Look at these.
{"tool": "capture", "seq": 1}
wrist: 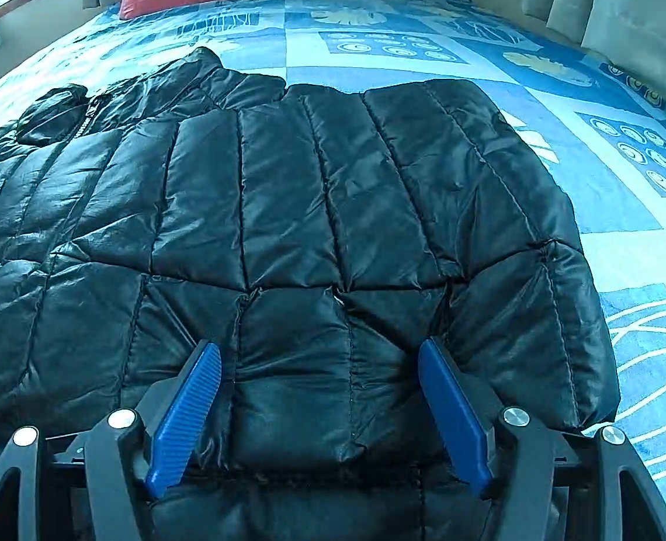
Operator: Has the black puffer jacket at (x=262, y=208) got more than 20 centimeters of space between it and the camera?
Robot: No
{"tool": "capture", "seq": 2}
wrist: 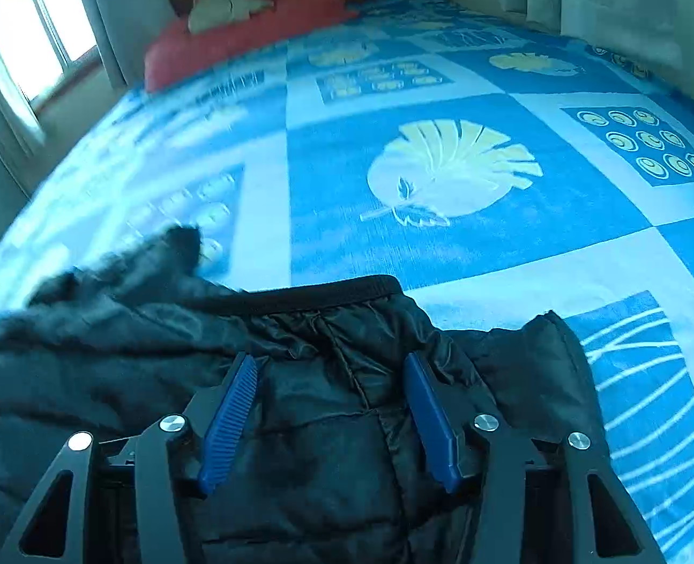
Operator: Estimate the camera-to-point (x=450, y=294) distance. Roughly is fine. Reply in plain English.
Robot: Its depth is about 16 centimeters.
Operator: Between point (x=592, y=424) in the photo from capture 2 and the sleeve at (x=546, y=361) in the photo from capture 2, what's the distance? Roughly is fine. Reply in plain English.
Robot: About 3 centimeters apart.
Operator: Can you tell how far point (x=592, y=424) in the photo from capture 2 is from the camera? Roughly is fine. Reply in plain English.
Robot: 9 centimeters.
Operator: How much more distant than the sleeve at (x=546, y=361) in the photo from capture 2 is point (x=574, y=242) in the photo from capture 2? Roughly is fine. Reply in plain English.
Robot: That's about 5 centimeters.
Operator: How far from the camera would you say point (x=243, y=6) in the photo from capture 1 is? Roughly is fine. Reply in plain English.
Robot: 62 centimeters.
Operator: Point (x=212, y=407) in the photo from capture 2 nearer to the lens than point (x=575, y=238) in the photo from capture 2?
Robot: Yes
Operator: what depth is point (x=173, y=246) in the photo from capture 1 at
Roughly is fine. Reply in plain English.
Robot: Roughly 13 centimeters from the viewpoint.
